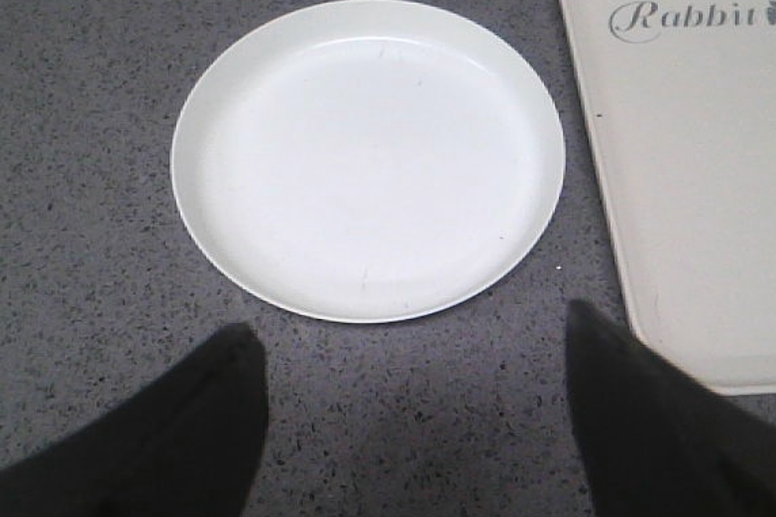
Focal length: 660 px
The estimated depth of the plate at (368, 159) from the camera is 13.1 in.
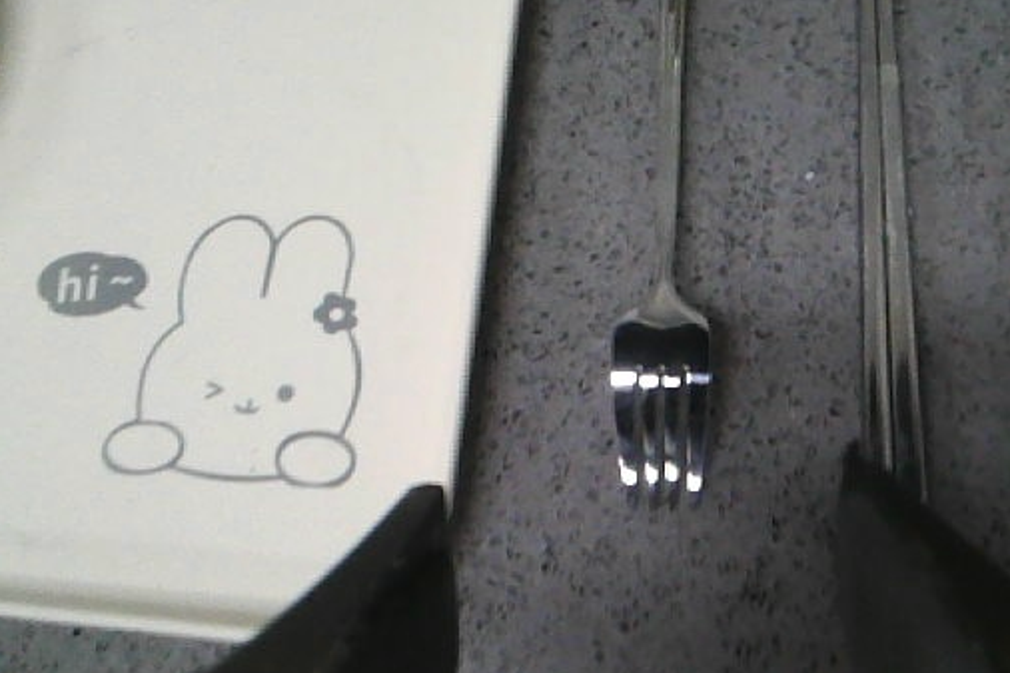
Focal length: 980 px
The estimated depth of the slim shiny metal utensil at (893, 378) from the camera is 9.4 in.
